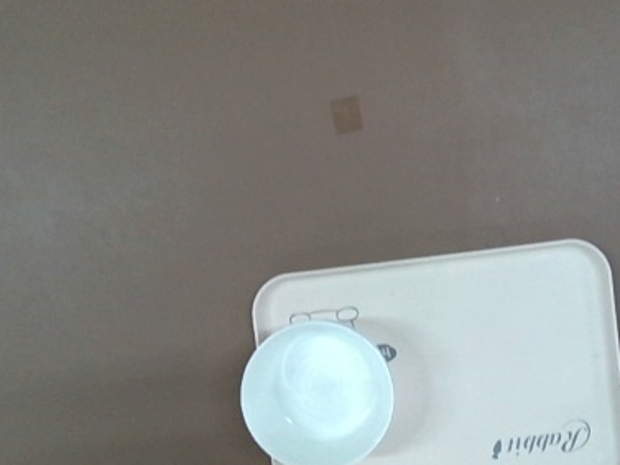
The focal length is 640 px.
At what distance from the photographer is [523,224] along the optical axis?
0.53m

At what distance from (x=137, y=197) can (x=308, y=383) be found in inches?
8.53

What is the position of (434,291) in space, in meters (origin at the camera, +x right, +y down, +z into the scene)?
(0.107, 0.050, 0.534)

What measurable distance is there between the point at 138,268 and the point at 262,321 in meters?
0.12

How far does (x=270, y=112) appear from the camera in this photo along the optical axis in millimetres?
555

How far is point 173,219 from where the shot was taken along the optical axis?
56.5 cm

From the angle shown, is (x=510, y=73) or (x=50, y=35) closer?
(x=510, y=73)

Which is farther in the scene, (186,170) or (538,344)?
(186,170)

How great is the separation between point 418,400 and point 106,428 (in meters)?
0.27

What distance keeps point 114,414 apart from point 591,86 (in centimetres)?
49.8

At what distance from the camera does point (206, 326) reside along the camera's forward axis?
560 millimetres

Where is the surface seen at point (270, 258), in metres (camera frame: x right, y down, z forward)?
(-0.033, 0.023, 0.554)

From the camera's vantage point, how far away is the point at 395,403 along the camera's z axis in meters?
0.54

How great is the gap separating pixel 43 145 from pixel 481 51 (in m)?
0.38

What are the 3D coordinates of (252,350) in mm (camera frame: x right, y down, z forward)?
(-49, 102, 554)

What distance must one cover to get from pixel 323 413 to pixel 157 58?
13.11 inches

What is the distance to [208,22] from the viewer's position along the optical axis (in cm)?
56.3

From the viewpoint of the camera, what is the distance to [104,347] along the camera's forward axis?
1.875 ft

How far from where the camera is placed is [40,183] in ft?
1.90

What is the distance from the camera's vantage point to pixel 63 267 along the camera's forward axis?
1.893 feet
